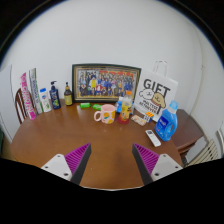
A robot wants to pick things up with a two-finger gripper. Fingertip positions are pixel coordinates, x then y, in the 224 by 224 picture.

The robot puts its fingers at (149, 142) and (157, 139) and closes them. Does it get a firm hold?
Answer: Yes

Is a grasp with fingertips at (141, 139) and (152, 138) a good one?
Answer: No

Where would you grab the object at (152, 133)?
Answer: [[148, 142], [158, 138]]

